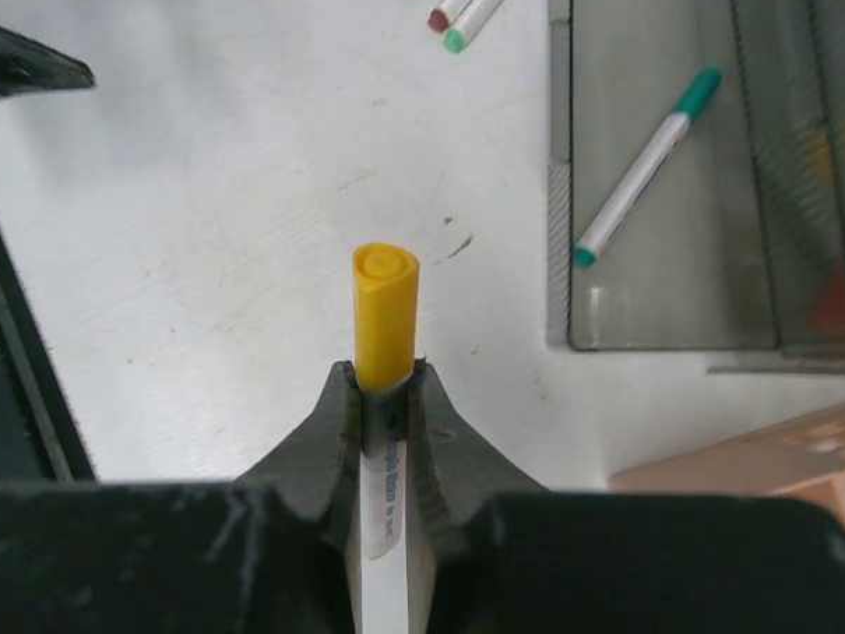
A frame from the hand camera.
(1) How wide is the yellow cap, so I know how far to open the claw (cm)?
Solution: 1.2 centimetres.
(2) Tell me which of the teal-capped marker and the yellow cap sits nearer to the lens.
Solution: The yellow cap.
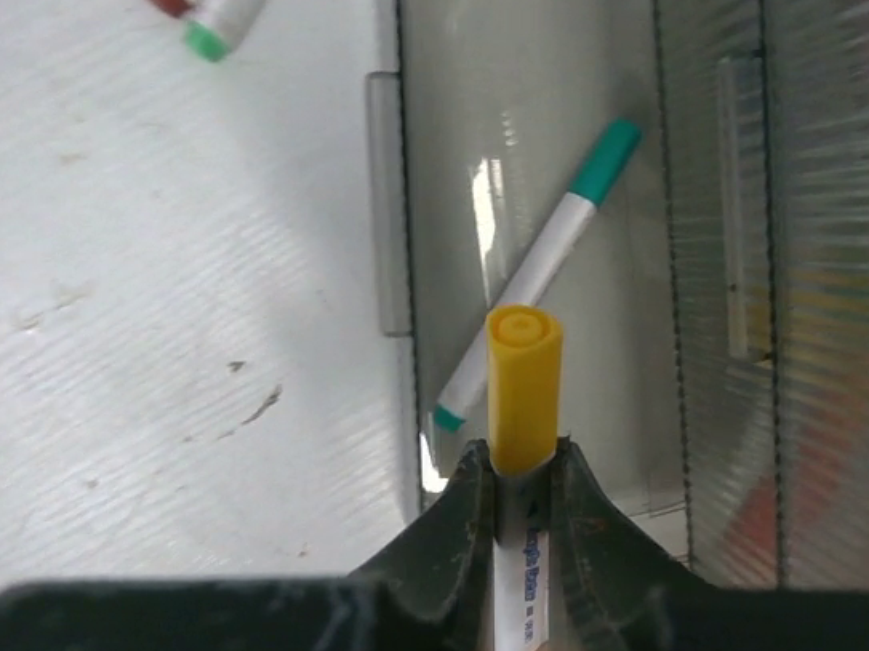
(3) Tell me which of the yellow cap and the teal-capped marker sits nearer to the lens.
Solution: The yellow cap.
